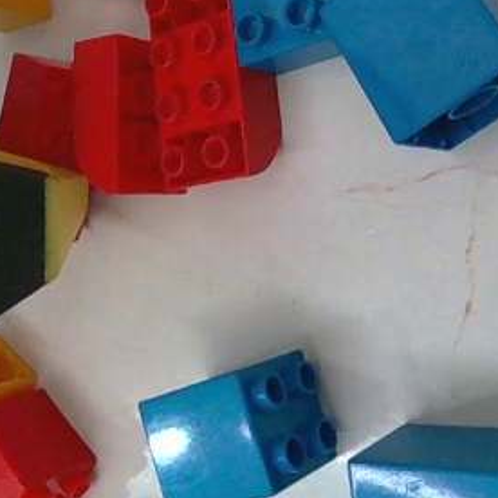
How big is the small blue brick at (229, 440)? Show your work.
True span ≈ 4.8 cm
Opposite edges: (154, 465), (321, 411)
Apparent span = √((321 − 154)² + (465 − 411)²) = 176 px
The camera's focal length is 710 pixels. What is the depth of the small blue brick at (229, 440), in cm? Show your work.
Distance from the camera = focal length × true span / apparent span = 710 × 4.8 / 176 = 19.4 cm
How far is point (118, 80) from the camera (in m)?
0.208
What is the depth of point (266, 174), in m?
0.213
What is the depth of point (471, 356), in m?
0.175
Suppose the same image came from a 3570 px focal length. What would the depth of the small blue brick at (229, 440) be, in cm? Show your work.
Distance from the camera = focal length × true span / apparent span = 3570 × 4.8 / 176 = 97.4 cm
